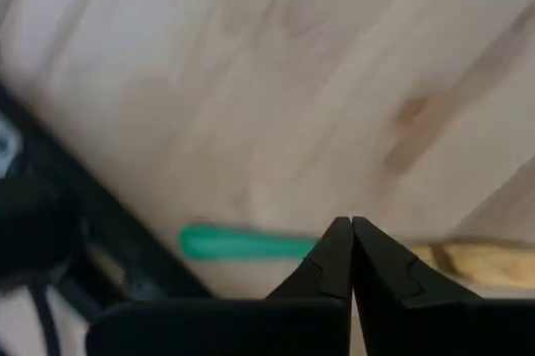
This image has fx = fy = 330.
* **remaining end effector advance to the slim green handle at (211, 243):** 0.068 m
* **Hand cam up/down from the gripper axis for the slim green handle at (211, 243):** down
* **left/right shift for the slim green handle at (211, 243):** 0.071 m to the left
